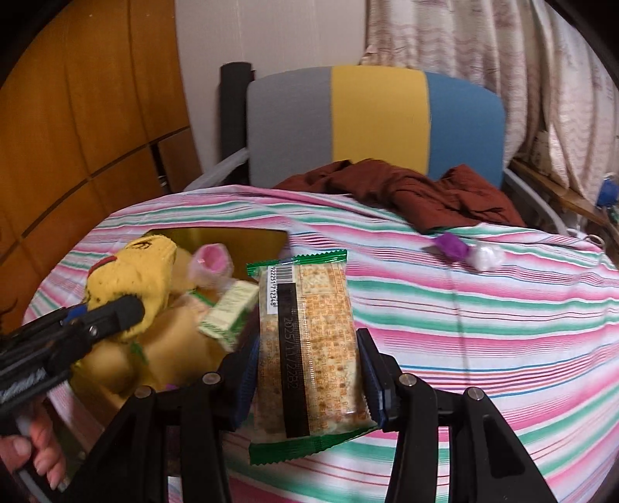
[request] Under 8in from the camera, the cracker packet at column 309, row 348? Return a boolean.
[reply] true
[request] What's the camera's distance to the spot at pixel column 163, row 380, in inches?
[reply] 5.8
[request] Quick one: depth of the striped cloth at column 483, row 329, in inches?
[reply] 8.3
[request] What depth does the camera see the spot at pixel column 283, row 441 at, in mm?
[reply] 79
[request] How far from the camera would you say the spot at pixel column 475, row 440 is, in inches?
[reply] 1.7
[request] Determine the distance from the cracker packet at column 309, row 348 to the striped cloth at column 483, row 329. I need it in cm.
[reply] 22.8
